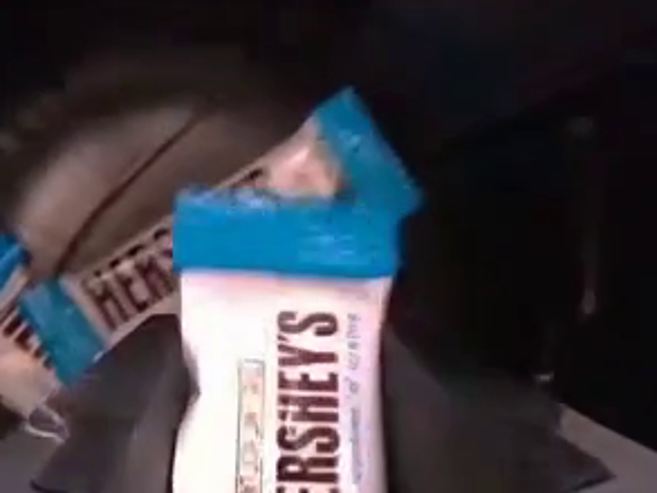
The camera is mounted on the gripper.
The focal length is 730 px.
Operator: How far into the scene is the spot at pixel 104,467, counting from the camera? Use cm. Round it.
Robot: 6
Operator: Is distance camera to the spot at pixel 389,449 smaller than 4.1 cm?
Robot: nope
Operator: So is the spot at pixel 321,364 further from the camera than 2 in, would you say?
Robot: yep
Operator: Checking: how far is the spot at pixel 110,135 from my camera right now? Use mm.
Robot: 177
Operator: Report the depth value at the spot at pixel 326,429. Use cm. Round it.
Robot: 10
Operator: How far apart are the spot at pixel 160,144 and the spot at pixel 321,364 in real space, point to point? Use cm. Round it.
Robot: 10
